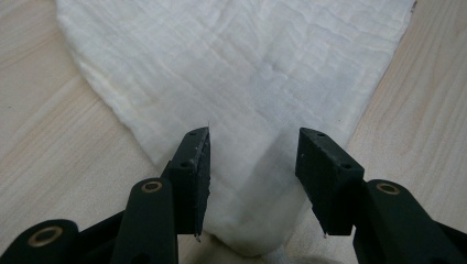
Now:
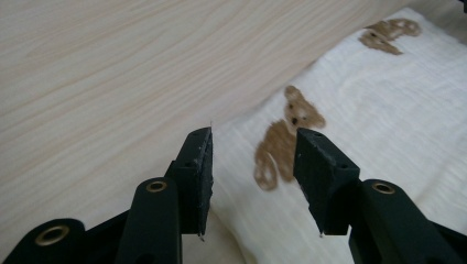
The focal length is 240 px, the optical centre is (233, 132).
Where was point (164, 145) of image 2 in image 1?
[16, 35]
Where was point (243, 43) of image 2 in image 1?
out of view
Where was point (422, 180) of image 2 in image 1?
[335, 33]
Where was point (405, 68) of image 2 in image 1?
out of view
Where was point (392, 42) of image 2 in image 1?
out of view
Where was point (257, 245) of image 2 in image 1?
[143, 124]
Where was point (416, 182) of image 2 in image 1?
[329, 35]
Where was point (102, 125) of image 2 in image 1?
out of view
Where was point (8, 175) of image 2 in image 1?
out of view
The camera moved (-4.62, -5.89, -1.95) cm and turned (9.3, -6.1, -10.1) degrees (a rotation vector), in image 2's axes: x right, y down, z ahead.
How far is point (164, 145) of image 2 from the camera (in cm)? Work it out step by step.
In image 1: (16, 35)
Lens distortion: small
Corrected for the turn = (16, 35) rotated by (-9.3, 6.1, 10.1) degrees = (83, 54)
Disparity in y = 54 − 145 = -91 px
Pixels from centre = 54 − 132 = -78 px
Depth = (focal length × move down − pixels from centre × move ahead) / disparity = (240 × (-5.89) − (-78) × (-1.95)) / (-91) = (-1413.6 − 152.1) / (-91) = -1565.7 / (-91) = 17.2 cm
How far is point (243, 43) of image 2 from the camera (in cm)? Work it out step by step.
In image 1: out of view, so can't triangulate
Depth ≈ 22.7 cm
